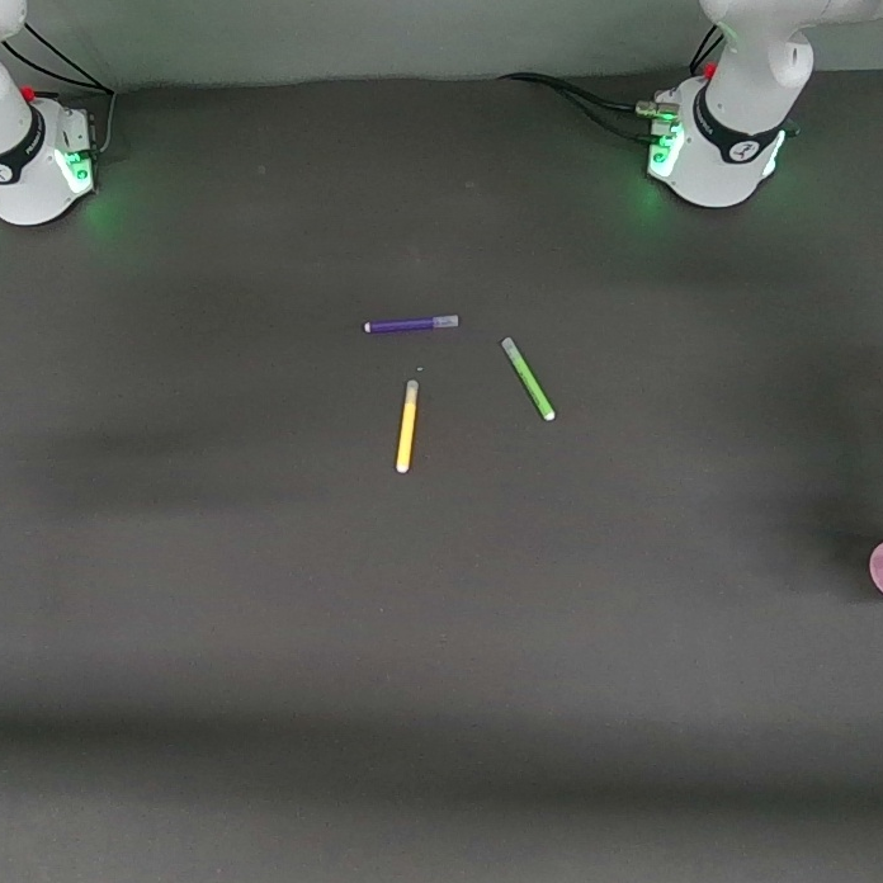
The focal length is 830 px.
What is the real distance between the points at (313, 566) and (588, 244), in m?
0.618
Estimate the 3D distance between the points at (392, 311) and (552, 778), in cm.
64.9
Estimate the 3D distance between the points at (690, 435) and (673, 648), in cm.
28.5
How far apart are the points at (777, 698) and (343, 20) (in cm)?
110.8
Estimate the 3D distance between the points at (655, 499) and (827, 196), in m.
0.559
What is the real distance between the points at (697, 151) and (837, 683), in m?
0.728
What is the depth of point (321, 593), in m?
1.053
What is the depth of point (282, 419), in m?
1.139
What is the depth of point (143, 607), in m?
1.053
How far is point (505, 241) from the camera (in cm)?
121.9
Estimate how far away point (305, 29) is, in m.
1.261
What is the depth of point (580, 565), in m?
1.049
